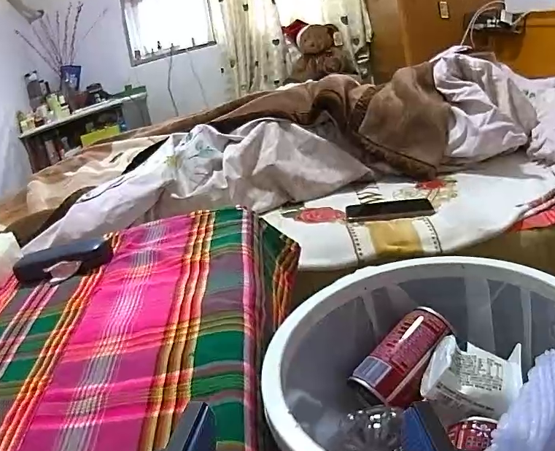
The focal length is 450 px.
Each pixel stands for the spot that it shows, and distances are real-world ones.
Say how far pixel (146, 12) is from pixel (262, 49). approx. 0.81 metres
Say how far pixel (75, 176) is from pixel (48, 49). approx. 1.82 metres
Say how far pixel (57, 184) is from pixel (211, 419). approx. 1.31 metres
